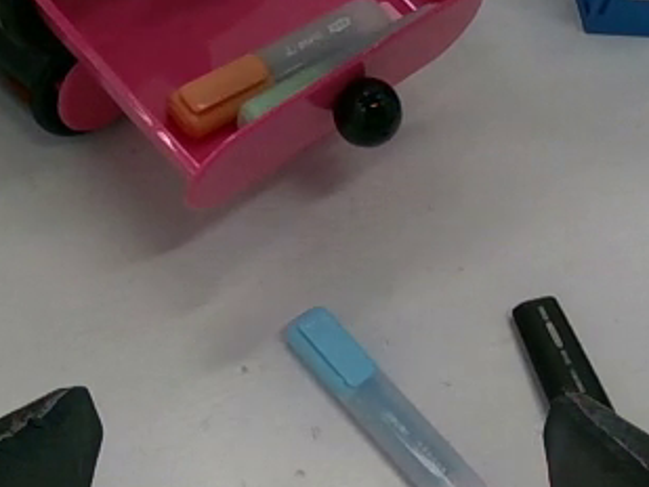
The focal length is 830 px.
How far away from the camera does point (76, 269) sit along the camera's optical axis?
399 millimetres

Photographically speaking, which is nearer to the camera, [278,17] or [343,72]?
[343,72]

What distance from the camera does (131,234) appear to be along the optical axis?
16.25 inches

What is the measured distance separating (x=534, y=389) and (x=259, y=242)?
152 millimetres

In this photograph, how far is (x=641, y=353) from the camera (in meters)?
0.40

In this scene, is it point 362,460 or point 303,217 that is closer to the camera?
point 362,460

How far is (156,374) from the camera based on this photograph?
1.227 ft

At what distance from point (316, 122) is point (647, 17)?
254 millimetres

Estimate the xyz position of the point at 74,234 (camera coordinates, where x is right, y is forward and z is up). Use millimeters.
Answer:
(-123, 410, 4)

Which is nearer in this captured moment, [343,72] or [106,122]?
[343,72]

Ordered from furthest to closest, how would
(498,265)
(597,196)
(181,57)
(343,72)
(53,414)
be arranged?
1. (597,196)
2. (498,265)
3. (181,57)
4. (343,72)
5. (53,414)

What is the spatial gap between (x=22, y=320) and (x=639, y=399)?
29.4 centimetres

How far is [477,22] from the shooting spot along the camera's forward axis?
0.51m

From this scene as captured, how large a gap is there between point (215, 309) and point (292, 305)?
37mm

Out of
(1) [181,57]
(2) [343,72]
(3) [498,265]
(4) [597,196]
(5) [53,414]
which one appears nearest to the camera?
(5) [53,414]

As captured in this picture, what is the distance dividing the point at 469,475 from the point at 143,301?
0.563 feet

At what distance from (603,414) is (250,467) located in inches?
9.91

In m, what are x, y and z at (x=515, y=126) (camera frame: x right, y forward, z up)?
(0.108, 0.470, 0.065)

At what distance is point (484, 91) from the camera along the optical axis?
0.48m

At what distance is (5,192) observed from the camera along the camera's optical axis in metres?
0.42

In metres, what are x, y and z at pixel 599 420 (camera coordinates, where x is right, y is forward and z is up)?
(0.041, 0.121, -0.027)

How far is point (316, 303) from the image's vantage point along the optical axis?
0.40m

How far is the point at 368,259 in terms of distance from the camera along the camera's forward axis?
0.42 m
